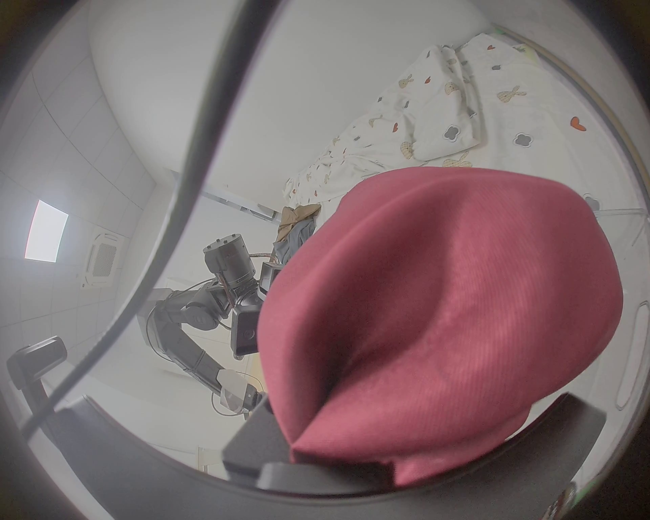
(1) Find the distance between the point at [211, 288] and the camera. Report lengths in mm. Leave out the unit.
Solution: 232
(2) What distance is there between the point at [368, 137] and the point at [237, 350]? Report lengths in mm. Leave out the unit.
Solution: 901
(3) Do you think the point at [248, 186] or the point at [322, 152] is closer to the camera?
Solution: point at [322, 152]
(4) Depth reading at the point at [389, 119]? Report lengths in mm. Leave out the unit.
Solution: 563
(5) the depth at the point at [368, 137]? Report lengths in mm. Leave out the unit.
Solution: 698
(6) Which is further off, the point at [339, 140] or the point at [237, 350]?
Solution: point at [339, 140]
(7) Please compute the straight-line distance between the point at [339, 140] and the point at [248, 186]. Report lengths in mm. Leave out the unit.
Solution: 1562
